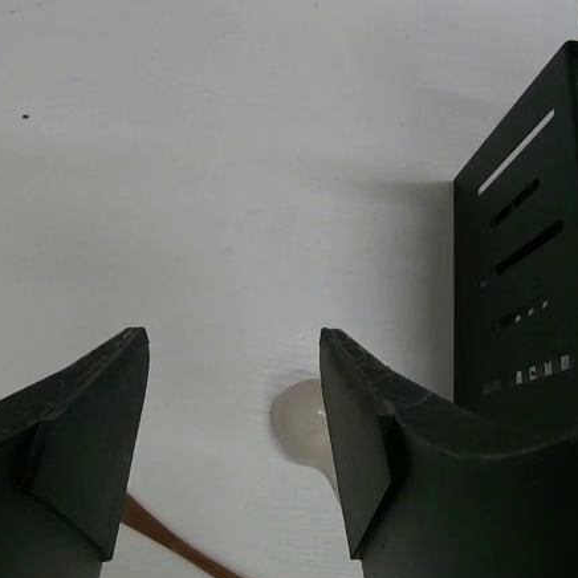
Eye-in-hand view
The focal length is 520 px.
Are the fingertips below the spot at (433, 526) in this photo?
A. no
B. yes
A
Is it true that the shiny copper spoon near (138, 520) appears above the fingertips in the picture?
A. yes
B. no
B
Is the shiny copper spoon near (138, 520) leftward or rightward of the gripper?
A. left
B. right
A
